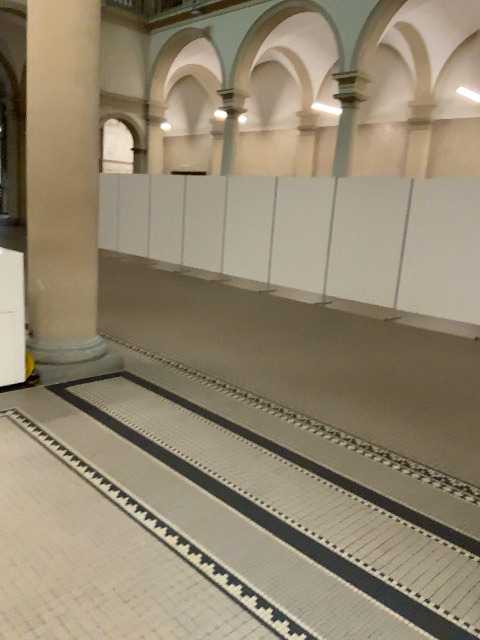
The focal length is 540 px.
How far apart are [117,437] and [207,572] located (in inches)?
51.9

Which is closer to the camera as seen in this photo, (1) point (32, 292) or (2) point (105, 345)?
(1) point (32, 292)

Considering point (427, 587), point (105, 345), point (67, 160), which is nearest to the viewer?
point (427, 587)

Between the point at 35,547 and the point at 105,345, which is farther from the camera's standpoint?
the point at 105,345

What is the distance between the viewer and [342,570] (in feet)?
7.25

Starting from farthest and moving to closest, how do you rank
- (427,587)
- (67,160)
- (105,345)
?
(105,345), (67,160), (427,587)

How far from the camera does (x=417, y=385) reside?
182 inches

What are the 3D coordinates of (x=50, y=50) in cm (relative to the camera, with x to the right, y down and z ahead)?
(-136, -191, 381)

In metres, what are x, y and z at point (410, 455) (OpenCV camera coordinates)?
(1.05, 0.85, 3.31)

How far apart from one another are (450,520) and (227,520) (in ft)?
3.58

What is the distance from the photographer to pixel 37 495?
8.56 feet

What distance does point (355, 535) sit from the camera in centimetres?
246

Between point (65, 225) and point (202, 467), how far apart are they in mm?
2208

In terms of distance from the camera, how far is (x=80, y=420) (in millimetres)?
3473

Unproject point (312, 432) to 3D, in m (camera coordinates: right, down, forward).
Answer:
(0.48, 0.77, 3.59)

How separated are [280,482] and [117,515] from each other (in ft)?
2.90

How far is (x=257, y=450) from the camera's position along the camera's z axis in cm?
325

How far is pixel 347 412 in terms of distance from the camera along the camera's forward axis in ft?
13.0

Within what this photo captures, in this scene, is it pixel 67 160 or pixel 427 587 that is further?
pixel 67 160

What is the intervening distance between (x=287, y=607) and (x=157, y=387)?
2.42m

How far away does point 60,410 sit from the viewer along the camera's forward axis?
11.8 feet

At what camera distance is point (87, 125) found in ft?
13.0

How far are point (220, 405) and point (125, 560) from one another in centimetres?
184
